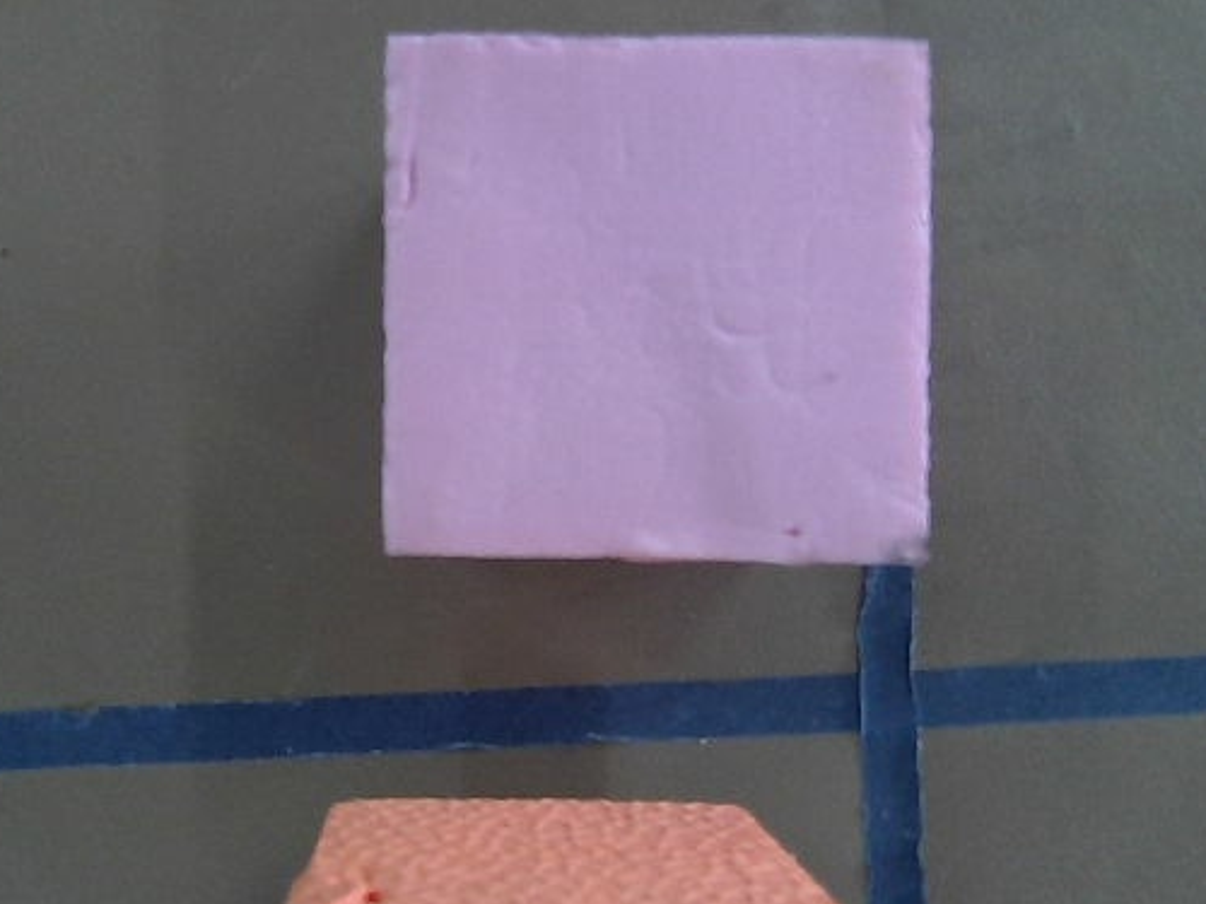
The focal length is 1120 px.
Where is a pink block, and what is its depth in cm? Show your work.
Pixel: (662, 242)
Edge pixels: (387, 297), (928, 301)
Apparent size = √((928 − 387)² + (301 − 297)²) = 541 px
Actual size ≈ 6.1 cm
Distance from the camera = focal length × actual size ÷ apparent size = 1120 × 6.1 ÷ 541 = 12.6 cm
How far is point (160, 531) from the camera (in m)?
0.187
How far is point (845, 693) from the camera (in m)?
0.187
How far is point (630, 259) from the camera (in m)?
0.127
